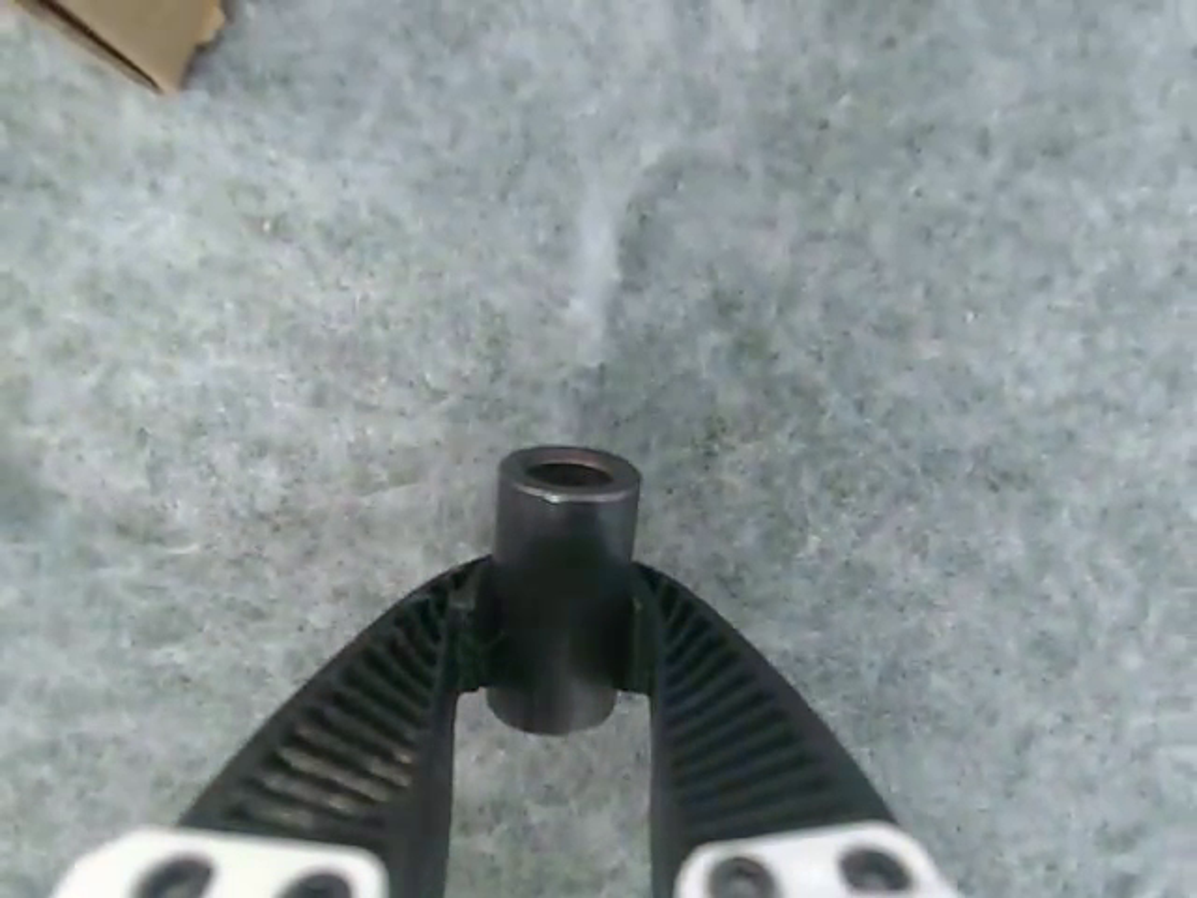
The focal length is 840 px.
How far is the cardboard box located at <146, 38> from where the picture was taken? It's 12 centimeters away.
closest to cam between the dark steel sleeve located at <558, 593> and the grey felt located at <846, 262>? I'd say the dark steel sleeve.
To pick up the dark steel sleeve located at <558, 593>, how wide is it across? Probably around 2 centimeters.
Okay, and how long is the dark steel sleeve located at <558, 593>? Maybe 4 centimeters.
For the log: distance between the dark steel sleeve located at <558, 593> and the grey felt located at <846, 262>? About 8 centimeters apart.
